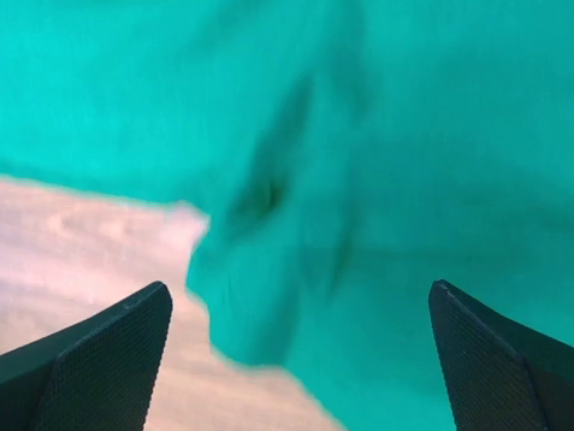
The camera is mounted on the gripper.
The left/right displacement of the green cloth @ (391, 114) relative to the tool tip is 34 mm to the right.
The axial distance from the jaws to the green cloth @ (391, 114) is 61 mm.
